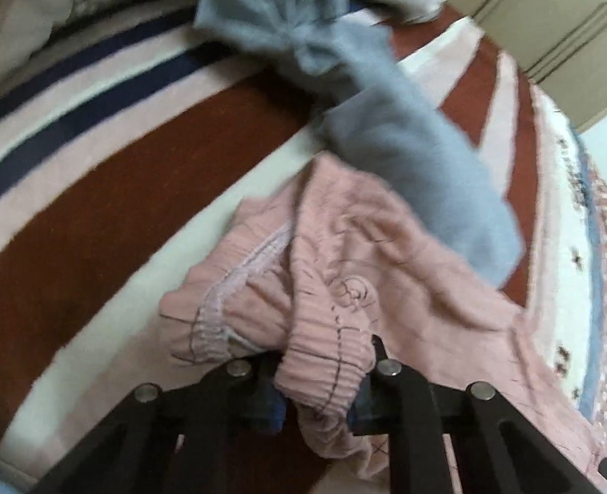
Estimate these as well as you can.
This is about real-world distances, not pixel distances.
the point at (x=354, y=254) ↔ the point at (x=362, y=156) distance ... 9 centimeters
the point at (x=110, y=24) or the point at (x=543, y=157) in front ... The point at (x=110, y=24)
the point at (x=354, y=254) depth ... 16 centimeters
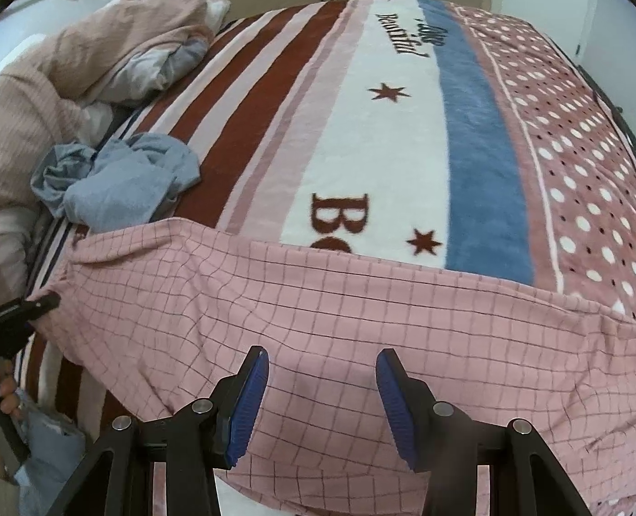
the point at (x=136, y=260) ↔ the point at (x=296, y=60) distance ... 41 centimeters
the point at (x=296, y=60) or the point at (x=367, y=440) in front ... The point at (x=367, y=440)
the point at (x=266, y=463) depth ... 14 centimeters
